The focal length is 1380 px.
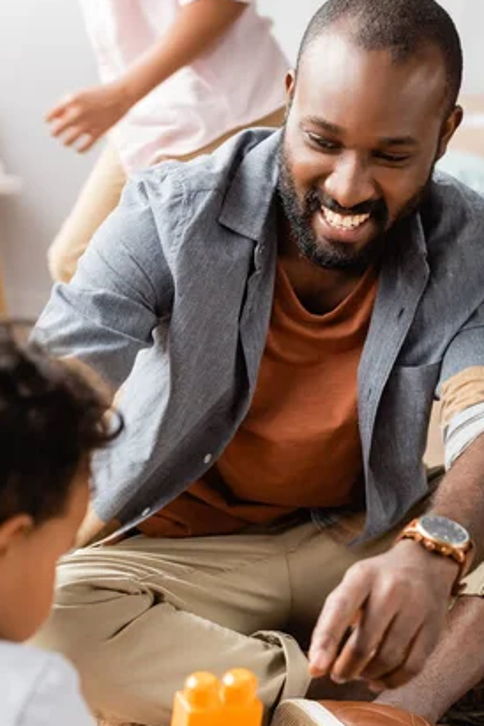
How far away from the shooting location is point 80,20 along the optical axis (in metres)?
4.24

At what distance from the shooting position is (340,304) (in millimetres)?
1624

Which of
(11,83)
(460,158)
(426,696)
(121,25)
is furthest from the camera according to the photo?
(11,83)

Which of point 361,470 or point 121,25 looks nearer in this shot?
point 361,470

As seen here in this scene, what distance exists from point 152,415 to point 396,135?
41 centimetres

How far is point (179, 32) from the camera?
2.19m

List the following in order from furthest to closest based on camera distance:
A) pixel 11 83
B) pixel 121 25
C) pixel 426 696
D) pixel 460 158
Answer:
pixel 11 83
pixel 460 158
pixel 121 25
pixel 426 696

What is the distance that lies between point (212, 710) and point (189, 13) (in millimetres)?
1446

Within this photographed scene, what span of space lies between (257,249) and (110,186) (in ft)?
3.07

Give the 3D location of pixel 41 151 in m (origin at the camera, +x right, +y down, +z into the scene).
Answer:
(-0.62, -0.66, 4.32)

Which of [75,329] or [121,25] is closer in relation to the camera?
[75,329]

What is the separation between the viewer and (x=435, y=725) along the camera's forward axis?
5.22ft

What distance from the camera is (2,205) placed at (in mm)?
4375

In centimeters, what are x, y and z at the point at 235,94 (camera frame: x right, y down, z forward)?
(-1, -45, 231)

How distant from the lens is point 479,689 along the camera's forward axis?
1.63 metres

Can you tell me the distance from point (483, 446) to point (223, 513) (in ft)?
1.23

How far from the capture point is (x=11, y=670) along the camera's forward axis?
81cm

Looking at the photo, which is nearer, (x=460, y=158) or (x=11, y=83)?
(x=460, y=158)

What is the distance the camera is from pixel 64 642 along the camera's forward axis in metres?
1.42

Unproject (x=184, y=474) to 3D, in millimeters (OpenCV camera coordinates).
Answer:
(-67, 129, 1593)

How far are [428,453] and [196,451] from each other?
3.44 ft

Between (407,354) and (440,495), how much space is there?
0.26 metres

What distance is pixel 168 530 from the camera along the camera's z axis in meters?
1.67
